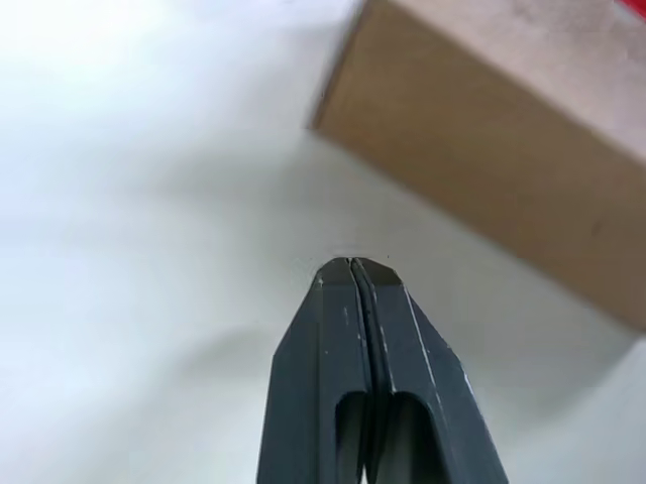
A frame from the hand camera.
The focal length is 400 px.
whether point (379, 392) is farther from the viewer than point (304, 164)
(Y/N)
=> N
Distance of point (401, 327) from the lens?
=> 65 mm
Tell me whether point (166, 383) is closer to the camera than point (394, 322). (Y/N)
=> N
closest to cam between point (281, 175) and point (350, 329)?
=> Point (350, 329)
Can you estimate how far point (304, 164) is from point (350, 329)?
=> 92 mm
